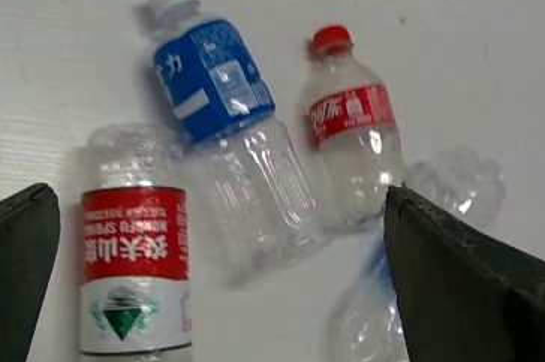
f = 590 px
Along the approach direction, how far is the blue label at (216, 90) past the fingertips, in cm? 17.5 cm.
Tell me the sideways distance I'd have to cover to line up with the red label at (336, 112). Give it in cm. 7.5 cm right.
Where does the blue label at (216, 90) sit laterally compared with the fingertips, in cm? 1.1 cm left.
